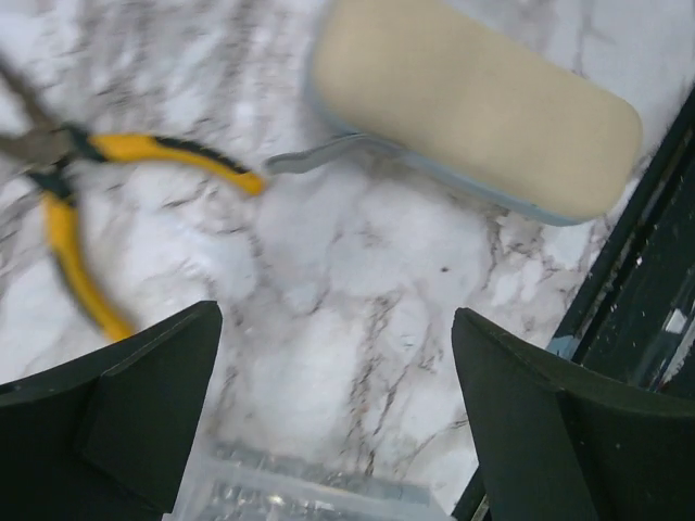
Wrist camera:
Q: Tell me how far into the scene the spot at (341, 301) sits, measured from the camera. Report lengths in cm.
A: 25.0 centimeters
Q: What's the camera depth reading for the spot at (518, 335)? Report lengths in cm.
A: 27.4 centimeters
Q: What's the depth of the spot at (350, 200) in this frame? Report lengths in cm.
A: 24.5 centimeters
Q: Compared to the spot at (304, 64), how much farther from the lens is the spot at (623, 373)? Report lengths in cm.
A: 6.0 centimeters
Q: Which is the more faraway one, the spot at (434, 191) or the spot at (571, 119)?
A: the spot at (434, 191)
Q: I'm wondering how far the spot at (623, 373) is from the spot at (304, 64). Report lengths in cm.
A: 29.0 centimeters
